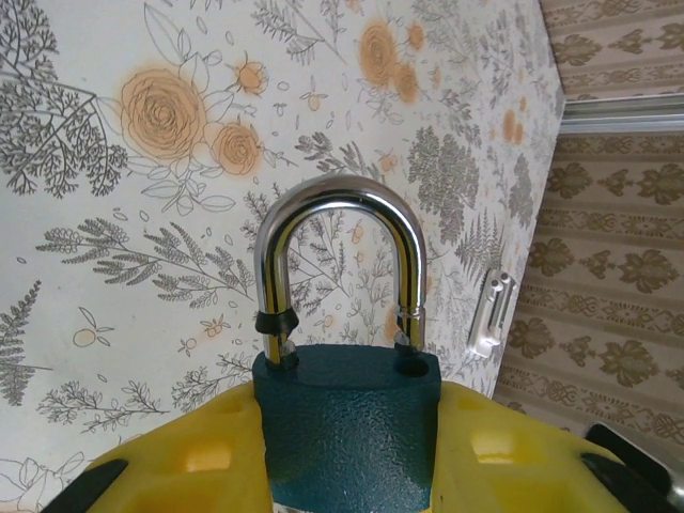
Query: As seen in the photo, which lies farther from the camera: the blue padlock at (347,428) or the surface at (206,32)?
Result: surface at (206,32)
Query: As seen in the photo, which lies farther from the camera: the surface at (169,82) or the silver shackle at (340,203)?
Result: surface at (169,82)
Query: As seen in the photo, which lies farther from the camera: the surface at (299,480) or the surface at (571,364)?
Result: surface at (571,364)
Query: As seen in the photo, which lies farther from the camera: the surface at (211,174) or the surface at (368,424)?
Result: surface at (211,174)
Query: Would you say the surface at (137,445) lies more than 5 centimetres from where the camera is?
Result: Yes.
Query: dist the silver shackle at (340,203) to the surface at (368,424) (centimeters)? Leave out the unit.
Result: 4.2
